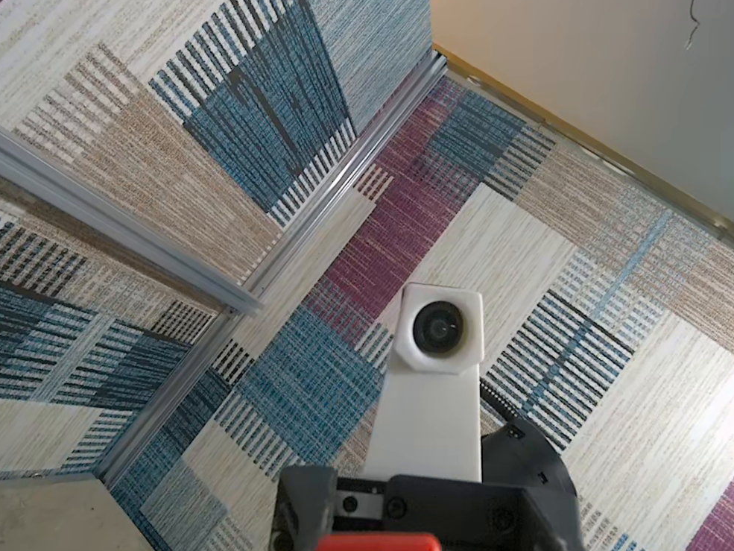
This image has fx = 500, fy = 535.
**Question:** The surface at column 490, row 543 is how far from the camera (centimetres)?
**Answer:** 18.1 cm.

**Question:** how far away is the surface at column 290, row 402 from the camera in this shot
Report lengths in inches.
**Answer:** 34.6 in.

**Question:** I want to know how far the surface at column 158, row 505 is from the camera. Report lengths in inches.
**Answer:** 34.7 in.

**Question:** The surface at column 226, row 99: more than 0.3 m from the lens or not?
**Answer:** Yes.

